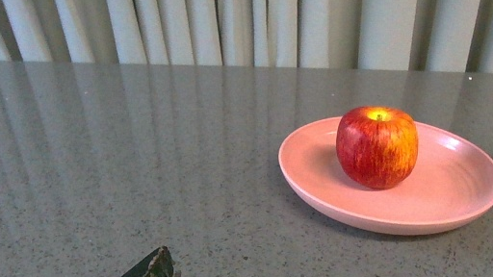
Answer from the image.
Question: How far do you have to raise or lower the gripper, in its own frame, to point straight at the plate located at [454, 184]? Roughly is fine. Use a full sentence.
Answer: The up/down move of the end effector in its own frame that lines it up with the plate located at [454, 184] is 11 centimeters down.

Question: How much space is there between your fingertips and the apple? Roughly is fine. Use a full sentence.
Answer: The gap between the jaw tips and the apple is about 22 centimeters.

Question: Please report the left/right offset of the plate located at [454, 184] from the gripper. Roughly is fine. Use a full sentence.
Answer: To be in line with the plate, the fingertips should slide 14 centimeters right.

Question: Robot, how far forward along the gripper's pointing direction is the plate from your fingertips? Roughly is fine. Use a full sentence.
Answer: The approach depth from the fingertips to the plate is about 22 centimeters.

